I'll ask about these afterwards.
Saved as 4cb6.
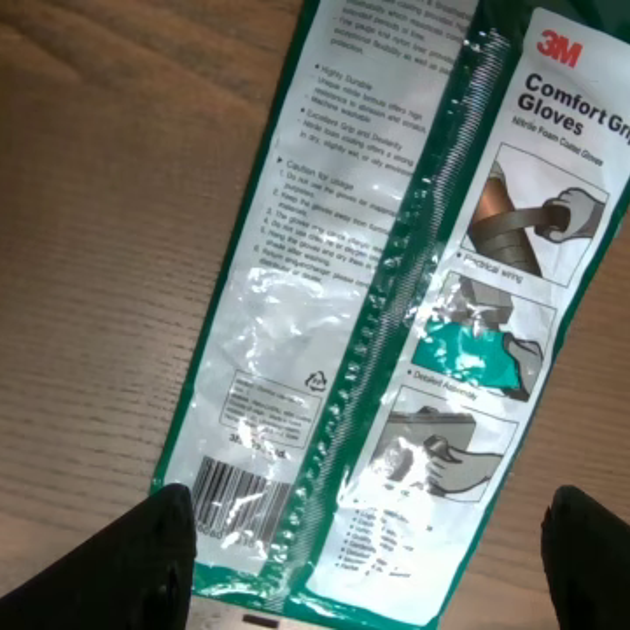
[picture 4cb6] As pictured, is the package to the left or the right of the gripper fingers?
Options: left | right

right

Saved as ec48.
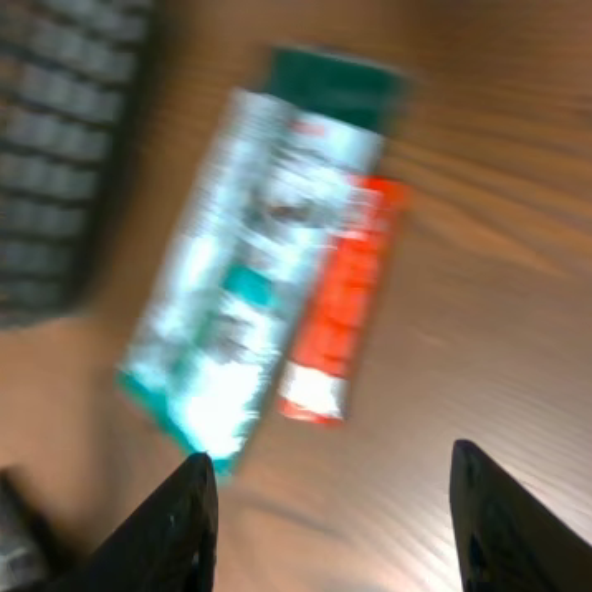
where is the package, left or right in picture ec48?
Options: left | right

left

